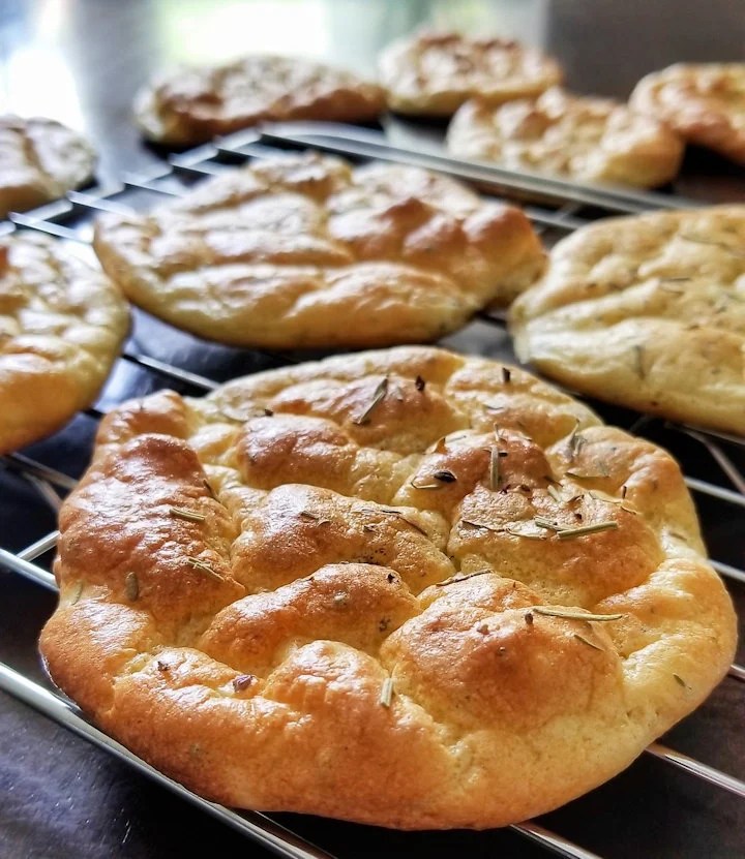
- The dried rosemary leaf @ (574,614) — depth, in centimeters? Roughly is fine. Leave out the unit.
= 21
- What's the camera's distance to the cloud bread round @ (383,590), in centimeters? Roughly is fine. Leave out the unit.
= 21
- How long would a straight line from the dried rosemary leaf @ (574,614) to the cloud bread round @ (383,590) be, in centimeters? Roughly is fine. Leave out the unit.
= 3
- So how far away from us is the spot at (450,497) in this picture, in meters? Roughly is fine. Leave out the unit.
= 0.23
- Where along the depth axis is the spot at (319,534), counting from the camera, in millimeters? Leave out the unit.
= 222
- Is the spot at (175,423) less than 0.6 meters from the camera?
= Yep
